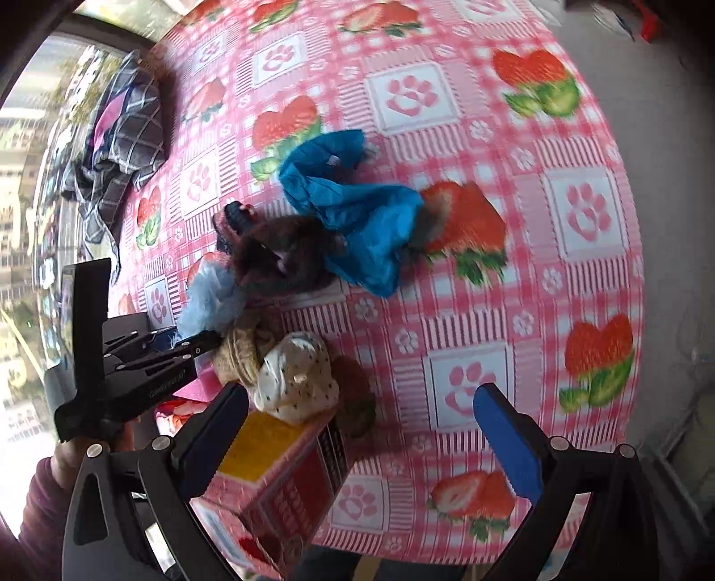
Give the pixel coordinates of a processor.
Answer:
I don't see the processor anywhere in the frame.
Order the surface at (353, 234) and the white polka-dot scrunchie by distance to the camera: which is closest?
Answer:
The white polka-dot scrunchie.
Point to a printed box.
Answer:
(277, 482)
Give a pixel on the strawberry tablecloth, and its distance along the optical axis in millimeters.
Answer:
(491, 291), 188 mm
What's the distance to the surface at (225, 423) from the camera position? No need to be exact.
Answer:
~87 mm.
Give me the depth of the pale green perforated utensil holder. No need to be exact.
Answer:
There isn't a pale green perforated utensil holder in this view.
